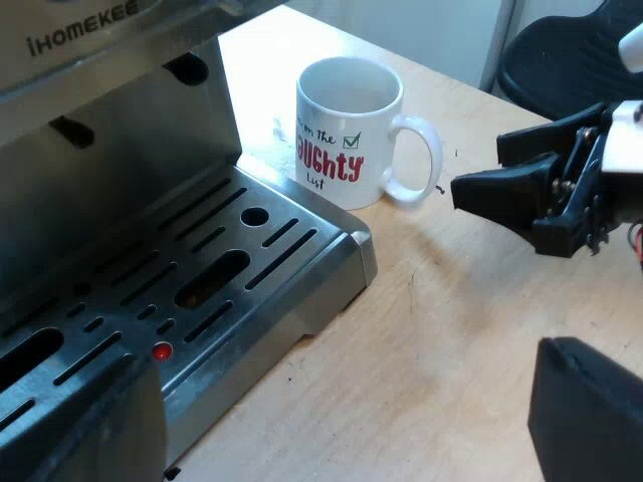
The vertical direction in the picture that takes the drip tray at pixel (215,280) to the white mug is up.
Horizontal move in the image needed to bring the espresso machine at pixel (166,271) to the white mug: right.
The horizontal direction the white mug must move in the image to reach the drip tray at pixel (215,280) is left.
The answer for where the espresso machine at pixel (166,271) is vertically in the image relative to the white mug is down.
